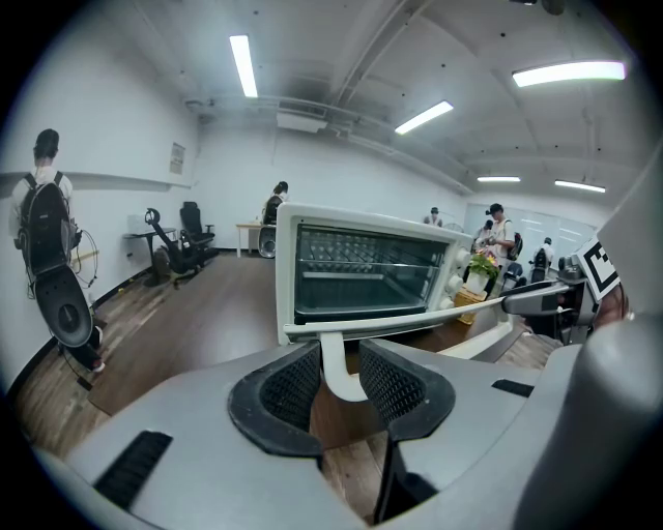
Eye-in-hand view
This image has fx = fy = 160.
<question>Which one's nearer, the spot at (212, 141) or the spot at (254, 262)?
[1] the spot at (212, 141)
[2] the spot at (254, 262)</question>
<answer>[2]</answer>
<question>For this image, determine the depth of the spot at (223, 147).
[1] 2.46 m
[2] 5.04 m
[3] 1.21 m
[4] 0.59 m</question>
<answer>[1]</answer>
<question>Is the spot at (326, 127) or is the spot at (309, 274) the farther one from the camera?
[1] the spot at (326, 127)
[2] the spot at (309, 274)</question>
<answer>[1]</answer>
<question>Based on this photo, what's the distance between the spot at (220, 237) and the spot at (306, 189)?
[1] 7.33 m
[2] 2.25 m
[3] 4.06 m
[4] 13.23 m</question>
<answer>[2]</answer>
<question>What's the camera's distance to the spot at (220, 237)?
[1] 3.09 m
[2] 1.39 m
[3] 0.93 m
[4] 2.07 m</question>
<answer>[1]</answer>
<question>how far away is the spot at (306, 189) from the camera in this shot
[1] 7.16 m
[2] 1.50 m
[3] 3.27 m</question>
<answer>[3]</answer>
